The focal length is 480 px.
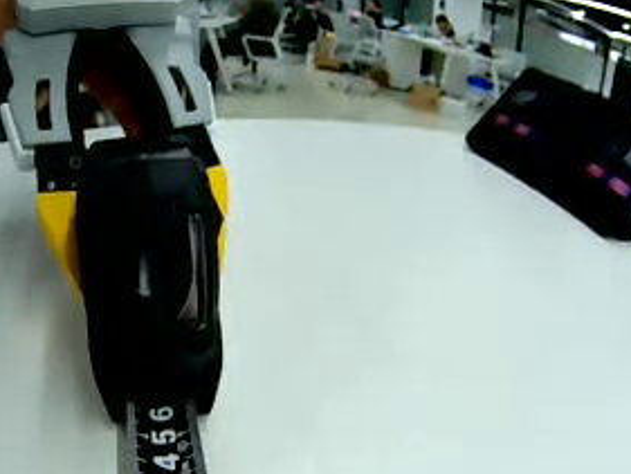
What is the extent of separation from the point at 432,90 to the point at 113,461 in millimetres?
4511

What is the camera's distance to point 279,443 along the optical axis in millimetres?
161

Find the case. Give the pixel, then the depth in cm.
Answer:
(149, 270), 14.3 cm

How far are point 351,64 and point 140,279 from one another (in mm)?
5153

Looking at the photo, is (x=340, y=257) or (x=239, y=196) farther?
(x=239, y=196)

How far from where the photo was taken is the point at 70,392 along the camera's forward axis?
6.47 inches

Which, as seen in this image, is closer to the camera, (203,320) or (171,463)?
(171,463)

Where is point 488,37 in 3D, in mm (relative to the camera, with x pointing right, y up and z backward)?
(2291, 2511, -5358)

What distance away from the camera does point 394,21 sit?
549.5 cm

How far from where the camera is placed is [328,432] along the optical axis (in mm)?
169

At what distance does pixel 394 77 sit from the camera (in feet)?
15.329

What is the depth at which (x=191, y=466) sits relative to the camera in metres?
0.129

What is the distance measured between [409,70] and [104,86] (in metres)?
4.869

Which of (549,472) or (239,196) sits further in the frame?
(239,196)

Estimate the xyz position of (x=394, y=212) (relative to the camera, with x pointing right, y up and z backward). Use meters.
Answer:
(0.060, 0.020, -0.360)

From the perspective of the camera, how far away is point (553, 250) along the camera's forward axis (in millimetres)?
350

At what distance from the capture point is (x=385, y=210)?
0.360 meters

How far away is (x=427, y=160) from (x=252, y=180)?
0.681 feet
